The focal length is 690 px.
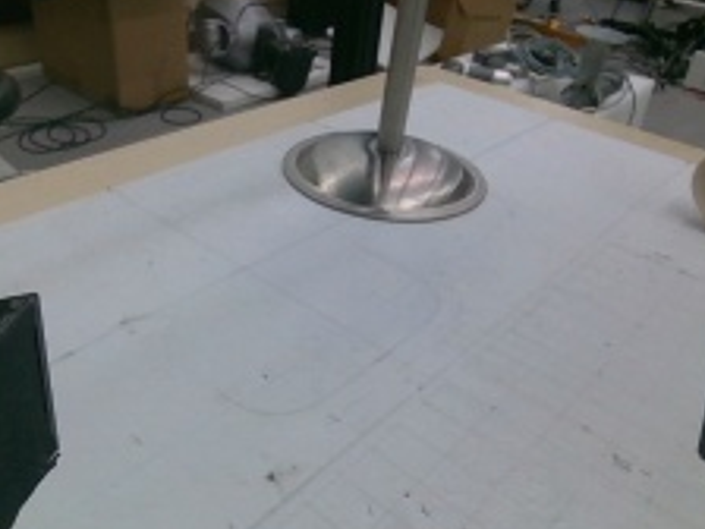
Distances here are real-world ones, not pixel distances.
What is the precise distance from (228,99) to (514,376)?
2278 mm

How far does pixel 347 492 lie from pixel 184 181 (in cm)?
28.5

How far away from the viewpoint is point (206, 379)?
1.003 ft

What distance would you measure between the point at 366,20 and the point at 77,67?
123.2 cm

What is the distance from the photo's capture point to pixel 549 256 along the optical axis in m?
0.44

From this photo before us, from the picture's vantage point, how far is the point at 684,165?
61.6 centimetres

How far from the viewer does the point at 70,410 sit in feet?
0.92

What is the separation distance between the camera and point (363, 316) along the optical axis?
362 mm

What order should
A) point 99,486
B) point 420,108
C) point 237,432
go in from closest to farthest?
point 99,486 < point 237,432 < point 420,108

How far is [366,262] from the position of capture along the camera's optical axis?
0.41 m

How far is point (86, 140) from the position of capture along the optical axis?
2061 mm

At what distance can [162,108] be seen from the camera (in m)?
2.35

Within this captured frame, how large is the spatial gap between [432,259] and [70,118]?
207.3 cm

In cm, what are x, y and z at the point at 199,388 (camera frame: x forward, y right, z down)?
(30.0, -6.8, 5.6)

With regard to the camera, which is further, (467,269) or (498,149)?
(498,149)

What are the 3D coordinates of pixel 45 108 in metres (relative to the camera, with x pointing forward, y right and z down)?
(2.229, -1.025, -0.519)

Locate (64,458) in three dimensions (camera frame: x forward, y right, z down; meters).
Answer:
(0.257, -0.113, 0.076)

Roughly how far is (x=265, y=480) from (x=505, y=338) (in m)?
0.16

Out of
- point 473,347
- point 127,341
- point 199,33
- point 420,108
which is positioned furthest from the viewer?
point 199,33

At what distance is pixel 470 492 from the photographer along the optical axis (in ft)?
0.88

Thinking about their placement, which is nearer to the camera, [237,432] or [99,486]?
[99,486]

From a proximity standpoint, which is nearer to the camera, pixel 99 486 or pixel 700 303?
pixel 99 486

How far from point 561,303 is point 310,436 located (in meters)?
0.18
